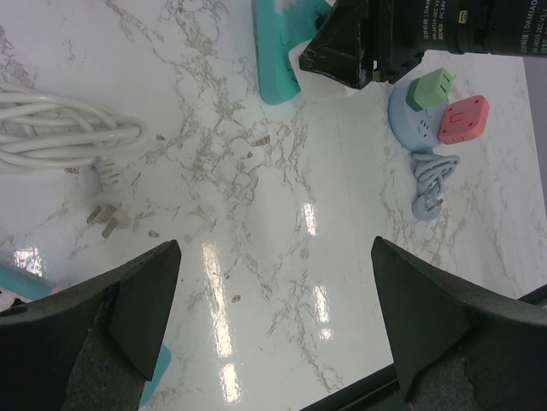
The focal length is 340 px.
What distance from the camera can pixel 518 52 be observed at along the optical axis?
0.641 feet

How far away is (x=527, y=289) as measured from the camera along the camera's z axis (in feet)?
2.032

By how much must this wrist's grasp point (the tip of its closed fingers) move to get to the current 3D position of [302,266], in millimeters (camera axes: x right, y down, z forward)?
(28, 49, 232)

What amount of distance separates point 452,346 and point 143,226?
275 mm

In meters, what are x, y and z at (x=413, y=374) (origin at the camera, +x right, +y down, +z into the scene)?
(0.042, 0.053, 0.105)

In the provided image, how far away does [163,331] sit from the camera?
129mm

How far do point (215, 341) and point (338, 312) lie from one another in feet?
0.504

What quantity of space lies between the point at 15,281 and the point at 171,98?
7.77 inches

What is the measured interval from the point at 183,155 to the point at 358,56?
18.1 centimetres

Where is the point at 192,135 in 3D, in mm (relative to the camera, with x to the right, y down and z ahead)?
(-85, -70, 330)

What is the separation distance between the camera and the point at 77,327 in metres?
0.074

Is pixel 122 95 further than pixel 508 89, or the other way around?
pixel 508 89

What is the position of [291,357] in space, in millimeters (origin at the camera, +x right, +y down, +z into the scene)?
(14, 165, 366)

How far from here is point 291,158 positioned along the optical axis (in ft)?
1.263

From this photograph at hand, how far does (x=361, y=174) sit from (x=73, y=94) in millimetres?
326

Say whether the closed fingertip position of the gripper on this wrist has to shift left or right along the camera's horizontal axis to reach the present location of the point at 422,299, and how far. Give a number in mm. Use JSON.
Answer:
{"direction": "right", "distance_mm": 44}

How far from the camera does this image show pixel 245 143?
0.358 m

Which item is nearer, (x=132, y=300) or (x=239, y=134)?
(x=132, y=300)

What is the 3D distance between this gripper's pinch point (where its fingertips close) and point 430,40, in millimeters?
180

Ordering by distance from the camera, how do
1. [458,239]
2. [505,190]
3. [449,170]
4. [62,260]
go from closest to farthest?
[62,260], [449,170], [458,239], [505,190]

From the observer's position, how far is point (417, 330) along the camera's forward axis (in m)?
0.101

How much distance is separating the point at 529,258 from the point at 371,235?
16.17 inches

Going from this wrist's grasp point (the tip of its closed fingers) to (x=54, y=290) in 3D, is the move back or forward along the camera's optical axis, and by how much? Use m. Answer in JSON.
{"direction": "forward", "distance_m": 0.088}

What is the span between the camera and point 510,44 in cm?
19.3

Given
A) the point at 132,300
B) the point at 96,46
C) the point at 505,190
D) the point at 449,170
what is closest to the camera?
the point at 132,300

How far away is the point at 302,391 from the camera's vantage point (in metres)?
0.370

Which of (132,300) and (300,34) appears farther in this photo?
(300,34)
